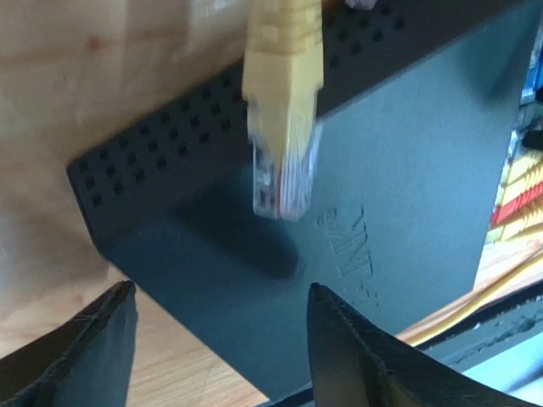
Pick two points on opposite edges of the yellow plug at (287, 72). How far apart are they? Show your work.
True size ≈ 1.4 cm
Opposite edges: (243, 72), (322, 72)
Apparent size = 322 − 243 = 79 px
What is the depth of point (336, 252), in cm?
14.5
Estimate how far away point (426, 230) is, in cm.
15.9
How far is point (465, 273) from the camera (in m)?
0.20
